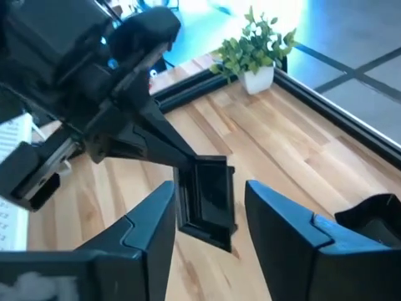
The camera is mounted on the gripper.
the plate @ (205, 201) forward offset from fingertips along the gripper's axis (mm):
83
